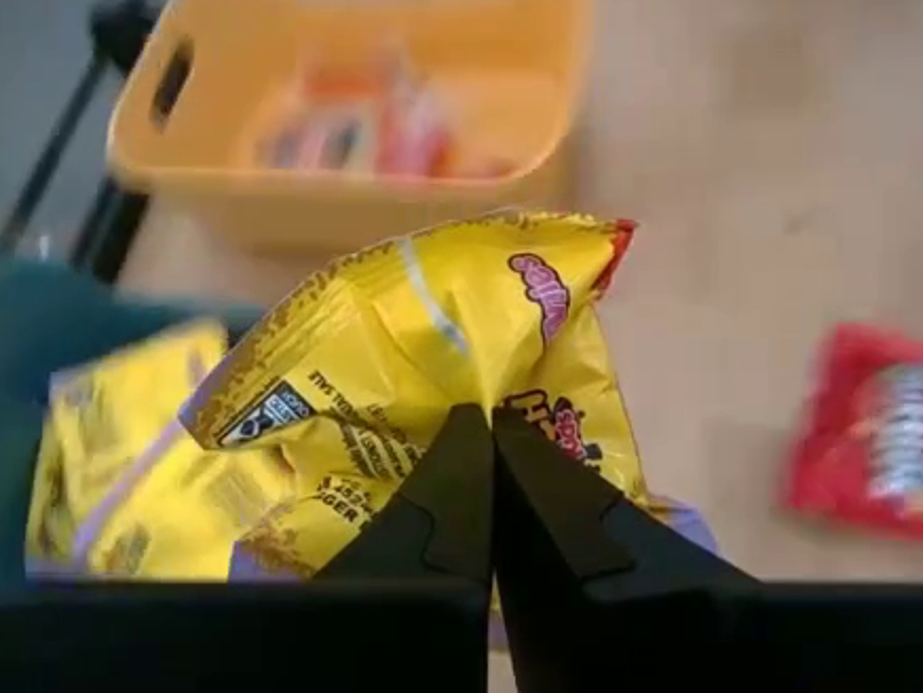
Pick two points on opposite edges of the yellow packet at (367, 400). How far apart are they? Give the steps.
True span ~ 6.9 cm
Endpoints: (196, 440), (602, 347)
Apparent span = sqrt((602 - 196)**2 + (440 - 347)**2) = 417 px
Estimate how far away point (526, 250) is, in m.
0.11
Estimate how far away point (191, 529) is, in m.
0.25
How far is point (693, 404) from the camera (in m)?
0.28
